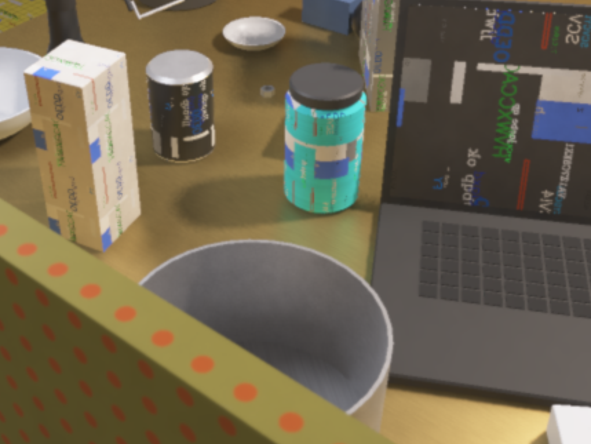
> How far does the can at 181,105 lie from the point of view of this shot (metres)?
In this image, the depth of the can at 181,105 is roughly 0.971m.
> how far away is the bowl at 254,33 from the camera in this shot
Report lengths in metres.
From the lens, the bowl at 254,33 is about 1.270m away.
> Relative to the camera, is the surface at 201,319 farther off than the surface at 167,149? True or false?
False
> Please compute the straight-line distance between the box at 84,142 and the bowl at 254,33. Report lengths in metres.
The distance of the box at 84,142 from the bowl at 254,33 is about 0.511m.
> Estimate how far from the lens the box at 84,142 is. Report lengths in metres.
As far as I can tell, the box at 84,142 is 0.817m from the camera.
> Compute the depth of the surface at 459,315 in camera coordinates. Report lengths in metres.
The depth of the surface at 459,315 is 0.828m.
